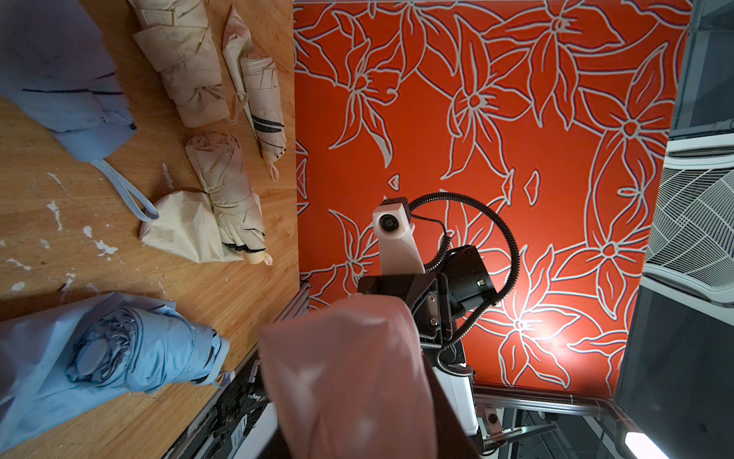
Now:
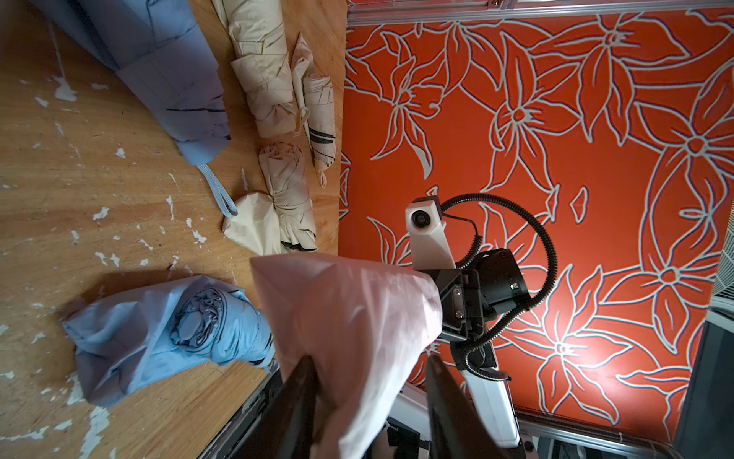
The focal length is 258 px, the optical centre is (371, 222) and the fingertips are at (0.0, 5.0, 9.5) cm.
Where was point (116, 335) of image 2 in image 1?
out of view
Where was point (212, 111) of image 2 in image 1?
[100, 93]
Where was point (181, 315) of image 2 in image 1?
[81, 345]
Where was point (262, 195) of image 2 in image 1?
[189, 194]
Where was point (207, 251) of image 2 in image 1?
[119, 263]
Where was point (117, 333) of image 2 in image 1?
out of view
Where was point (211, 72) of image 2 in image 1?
[90, 43]
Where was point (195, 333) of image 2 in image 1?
[99, 365]
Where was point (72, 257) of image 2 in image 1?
out of view
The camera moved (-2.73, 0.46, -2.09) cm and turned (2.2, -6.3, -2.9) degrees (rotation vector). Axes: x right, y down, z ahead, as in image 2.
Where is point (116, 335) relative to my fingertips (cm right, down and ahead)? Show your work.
Same point in image 1: out of view, so can't triangulate
Estimated depth: about 18.5 cm
Right of the camera: about -18.3 cm
Down from the camera: about 7.7 cm
From the fingertips = (right, down, depth) - fingertips = (-18.3, 7.7, 18.5) - (0.0, 5.0, 9.5) = (-18.3, 2.7, 9.0) cm
Would closing now pinch that exact spot? no
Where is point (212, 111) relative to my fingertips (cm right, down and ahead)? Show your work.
Same point in image 1: (100, 93)
Lens distortion: small
With the camera's turn undone = (100, 93) rotated by (-2.2, 6.3, 2.9) degrees = (163, 106)
Parallax in x = 163 - 212 = -49 px
Pixels from centre = 163 - 371 = -208 px
Depth = (focal length * move right - pixels from centre * move ahead) / parallax = (258 * (-2.73) - (-208) * (-2.09)) / (-49) = (-704.34 - 434.72) / (-49) = -1139.06 / (-49) = 23.2 cm
Right of the camera: about -14.3 cm
Down from the camera: about -9.4 cm
From the fingertips = (right, down, depth) - fingertips = (-14.3, -9.4, 23.2) - (0.0, 5.0, 9.5) = (-14.3, -14.4, 13.7) cm
Would closing now pinch that exact spot? no
